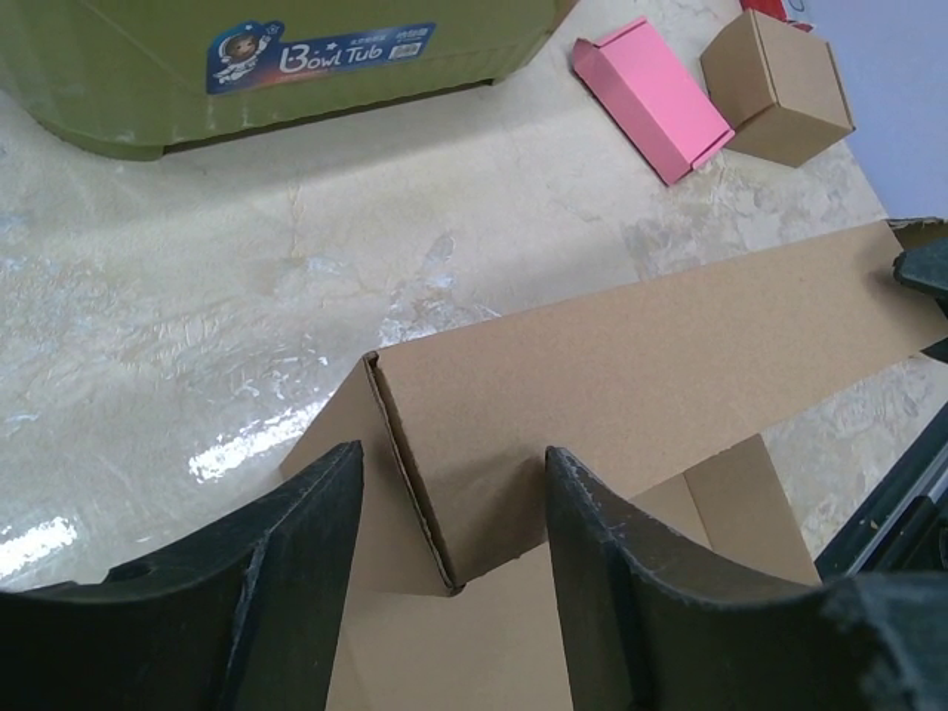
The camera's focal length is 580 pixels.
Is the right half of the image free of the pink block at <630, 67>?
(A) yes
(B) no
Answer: B
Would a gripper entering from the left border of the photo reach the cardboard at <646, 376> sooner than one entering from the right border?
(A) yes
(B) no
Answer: B
